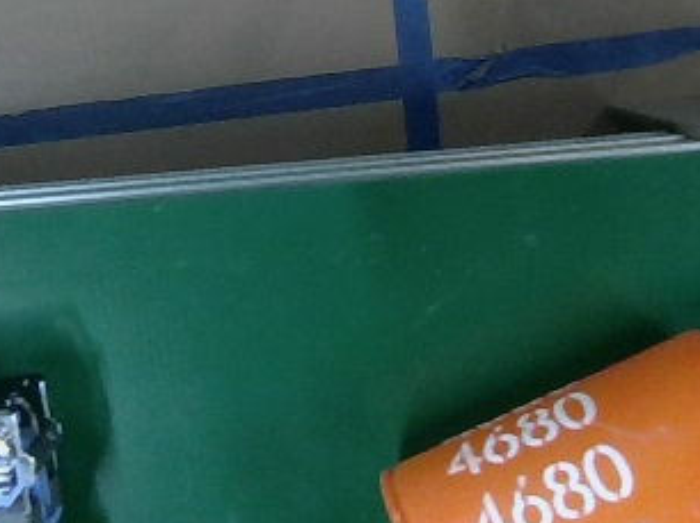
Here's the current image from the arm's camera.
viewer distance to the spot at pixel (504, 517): 9.0 inches
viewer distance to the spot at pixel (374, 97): 12.1 inches
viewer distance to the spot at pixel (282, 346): 9.9 inches
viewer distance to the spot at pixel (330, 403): 10.0 inches
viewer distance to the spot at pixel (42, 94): 11.8 inches
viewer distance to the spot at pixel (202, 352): 9.8 inches
